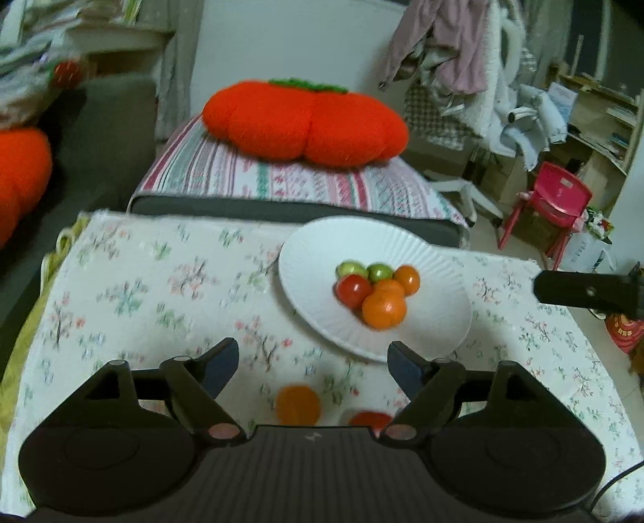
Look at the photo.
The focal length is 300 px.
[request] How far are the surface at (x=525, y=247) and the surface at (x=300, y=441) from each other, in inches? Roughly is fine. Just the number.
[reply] 69
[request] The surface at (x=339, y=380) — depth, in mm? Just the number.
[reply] 252
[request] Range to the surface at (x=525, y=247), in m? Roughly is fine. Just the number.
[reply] 1.35
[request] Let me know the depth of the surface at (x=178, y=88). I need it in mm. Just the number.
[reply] 1360
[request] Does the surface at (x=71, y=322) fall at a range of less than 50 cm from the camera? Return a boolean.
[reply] true
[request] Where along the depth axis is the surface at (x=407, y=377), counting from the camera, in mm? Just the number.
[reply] 116
